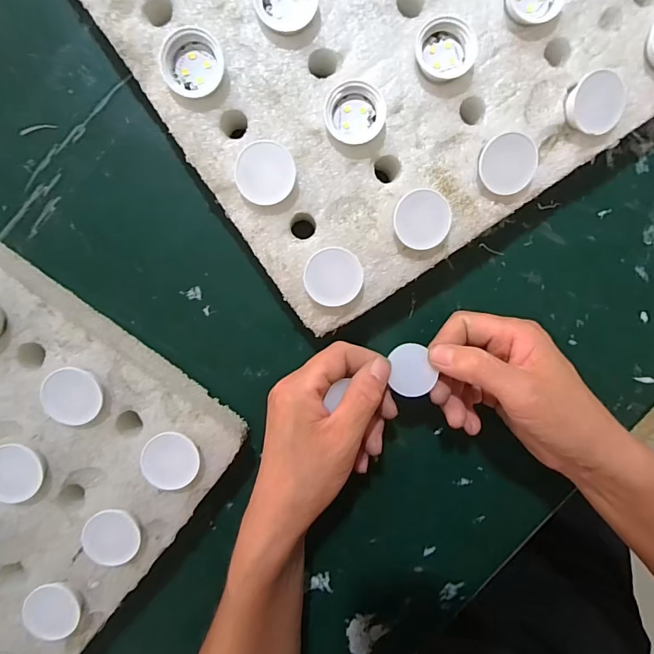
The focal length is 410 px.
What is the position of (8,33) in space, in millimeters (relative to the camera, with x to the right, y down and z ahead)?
(-201, -186, 260)

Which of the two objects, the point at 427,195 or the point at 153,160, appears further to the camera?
the point at 153,160

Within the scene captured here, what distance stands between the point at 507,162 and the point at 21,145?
0.31 meters

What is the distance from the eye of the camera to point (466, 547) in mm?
322

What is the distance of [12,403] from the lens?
0.24 metres

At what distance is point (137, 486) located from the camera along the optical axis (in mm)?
259

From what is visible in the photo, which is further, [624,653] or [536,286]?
[624,653]

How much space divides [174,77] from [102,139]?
7.5cm

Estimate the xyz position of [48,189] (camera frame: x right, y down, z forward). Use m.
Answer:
(-0.184, -0.090, 0.271)

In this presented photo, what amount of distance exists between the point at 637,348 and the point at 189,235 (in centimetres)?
33.9

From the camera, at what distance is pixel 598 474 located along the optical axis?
236 mm

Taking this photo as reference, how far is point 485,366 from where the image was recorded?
0.23 metres

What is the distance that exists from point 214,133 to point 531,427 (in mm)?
246

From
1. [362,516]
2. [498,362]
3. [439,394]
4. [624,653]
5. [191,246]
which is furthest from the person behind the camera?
[624,653]

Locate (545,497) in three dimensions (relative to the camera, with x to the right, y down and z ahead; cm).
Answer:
(17.1, 13.4, 32.2)

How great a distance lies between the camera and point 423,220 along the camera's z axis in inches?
9.58

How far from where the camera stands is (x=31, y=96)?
0.26 m

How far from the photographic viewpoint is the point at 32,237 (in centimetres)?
27.3

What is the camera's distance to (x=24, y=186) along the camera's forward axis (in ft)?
0.88

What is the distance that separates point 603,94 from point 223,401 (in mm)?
306

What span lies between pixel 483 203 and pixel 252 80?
155 millimetres

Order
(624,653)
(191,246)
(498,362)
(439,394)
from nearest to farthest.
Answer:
1. (498,362)
2. (439,394)
3. (191,246)
4. (624,653)

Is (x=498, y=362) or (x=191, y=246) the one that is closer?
(x=498, y=362)
